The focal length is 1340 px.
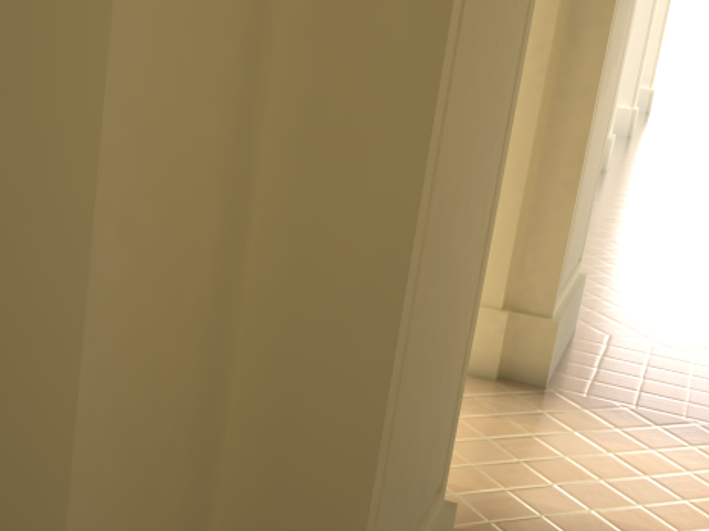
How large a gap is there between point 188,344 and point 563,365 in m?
5.60

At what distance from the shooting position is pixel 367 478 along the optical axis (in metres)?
3.73

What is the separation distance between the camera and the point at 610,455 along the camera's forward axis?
23.6 feet

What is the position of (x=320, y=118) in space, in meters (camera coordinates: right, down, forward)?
(-0.09, -0.39, 3.56)

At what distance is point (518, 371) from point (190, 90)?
5.43 metres

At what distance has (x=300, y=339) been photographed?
371 cm

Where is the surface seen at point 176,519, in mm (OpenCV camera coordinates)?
(-478, 684, 3549)

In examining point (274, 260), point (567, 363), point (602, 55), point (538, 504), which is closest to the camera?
point (274, 260)

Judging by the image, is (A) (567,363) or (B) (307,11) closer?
(B) (307,11)

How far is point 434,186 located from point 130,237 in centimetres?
107

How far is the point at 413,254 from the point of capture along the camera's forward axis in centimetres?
358

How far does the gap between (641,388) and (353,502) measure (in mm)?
5009

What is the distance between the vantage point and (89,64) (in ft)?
8.62

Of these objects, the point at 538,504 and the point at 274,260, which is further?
the point at 538,504

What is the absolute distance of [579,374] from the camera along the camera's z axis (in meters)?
8.52

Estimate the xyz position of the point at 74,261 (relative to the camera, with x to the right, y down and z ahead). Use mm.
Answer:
(-571, -6, 2724)

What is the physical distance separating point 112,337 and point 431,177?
109cm

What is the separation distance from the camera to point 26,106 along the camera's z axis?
2.68 m

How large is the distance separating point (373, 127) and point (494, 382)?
4.78m

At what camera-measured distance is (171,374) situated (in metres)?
3.30

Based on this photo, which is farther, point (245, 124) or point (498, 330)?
point (498, 330)

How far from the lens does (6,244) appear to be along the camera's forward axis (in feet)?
9.06

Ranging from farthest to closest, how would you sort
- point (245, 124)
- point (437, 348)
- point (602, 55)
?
point (602, 55)
point (437, 348)
point (245, 124)
